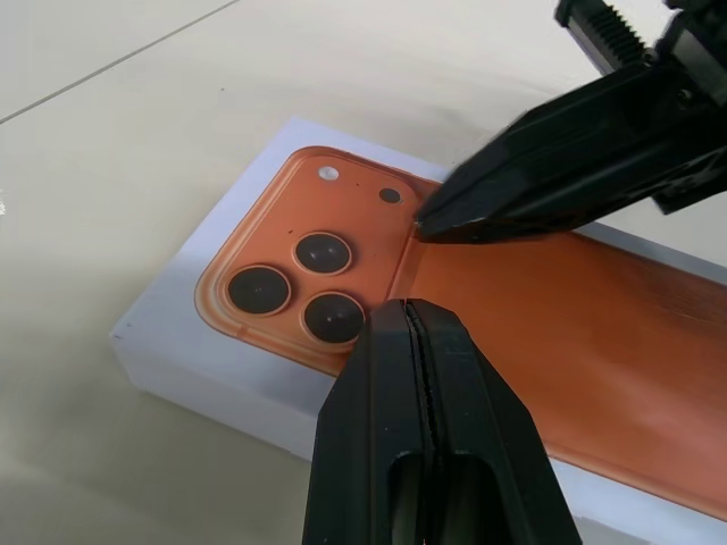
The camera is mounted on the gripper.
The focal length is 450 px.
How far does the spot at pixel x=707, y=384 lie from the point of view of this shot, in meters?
~0.110 m.
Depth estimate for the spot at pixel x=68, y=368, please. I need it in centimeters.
~12.1 cm.
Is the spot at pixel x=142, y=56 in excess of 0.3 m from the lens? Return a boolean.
False
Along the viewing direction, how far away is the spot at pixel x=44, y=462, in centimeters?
~10.7 cm.
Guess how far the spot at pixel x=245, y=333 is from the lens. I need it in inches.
~4.0 in.
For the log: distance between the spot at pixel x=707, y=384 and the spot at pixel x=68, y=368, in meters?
~0.167 m.
